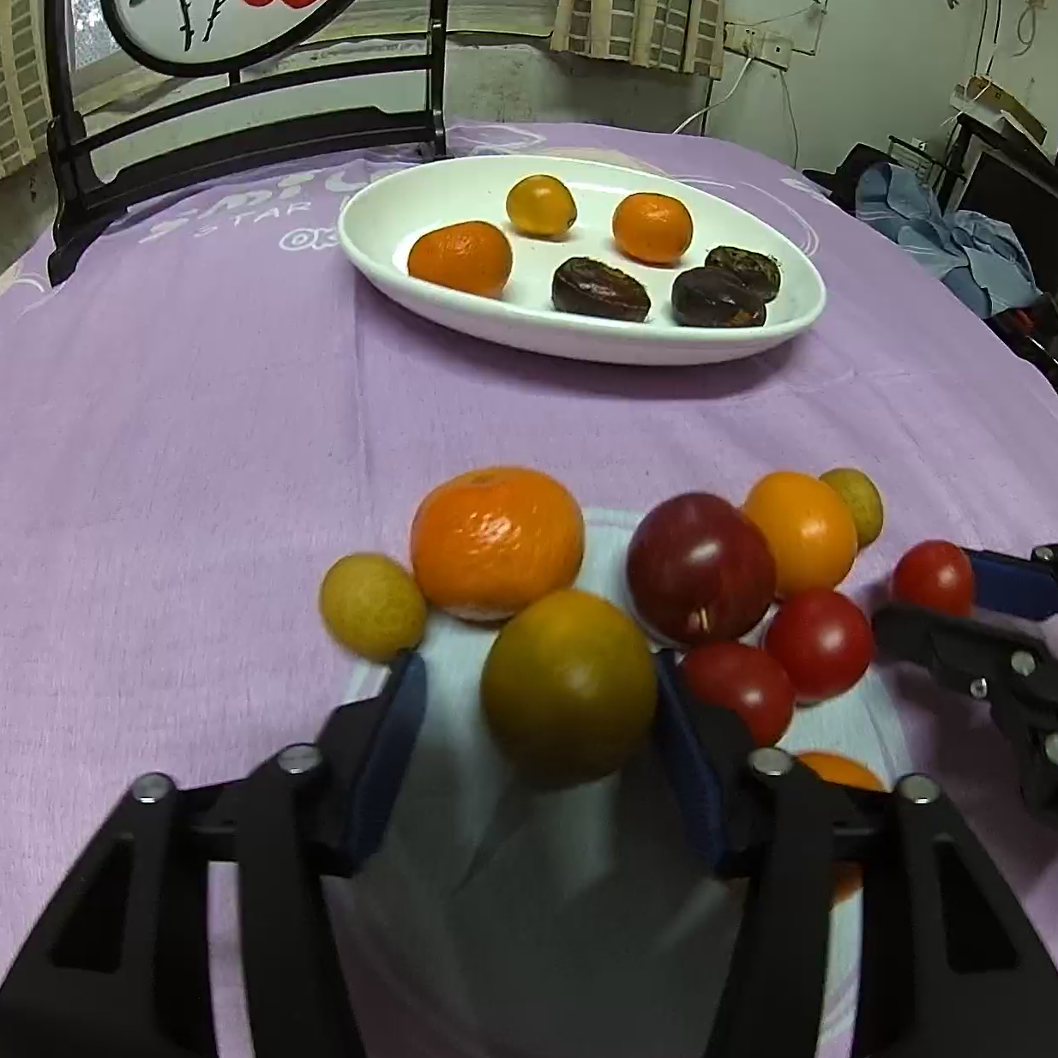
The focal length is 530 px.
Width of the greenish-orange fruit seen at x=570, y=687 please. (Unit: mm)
36 mm.
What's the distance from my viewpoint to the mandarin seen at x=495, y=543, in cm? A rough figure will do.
11 cm.
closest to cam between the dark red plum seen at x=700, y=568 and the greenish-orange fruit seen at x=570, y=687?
The greenish-orange fruit.
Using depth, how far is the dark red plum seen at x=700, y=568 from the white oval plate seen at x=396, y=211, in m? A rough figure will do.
0.26 m.
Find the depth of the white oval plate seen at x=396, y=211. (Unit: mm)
253 mm.
